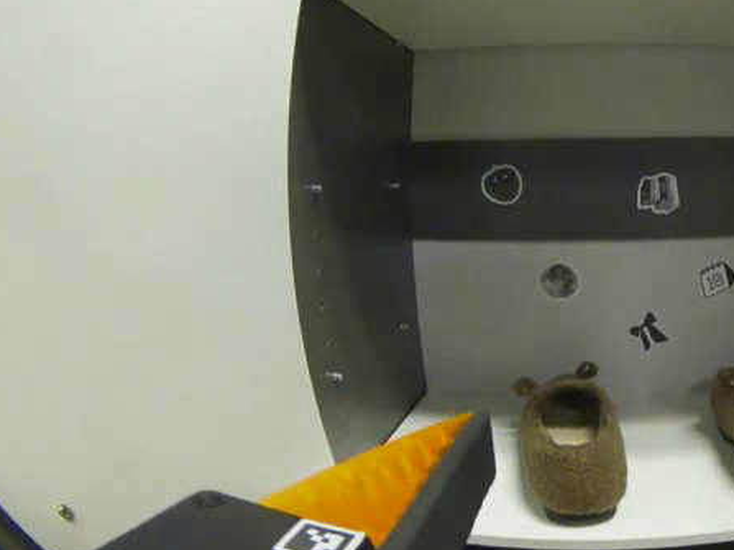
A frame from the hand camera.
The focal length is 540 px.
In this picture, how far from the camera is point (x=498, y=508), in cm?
approx. 38.4 cm

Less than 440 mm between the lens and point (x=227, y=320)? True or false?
true

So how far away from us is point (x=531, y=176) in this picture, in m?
approx. 0.519 m

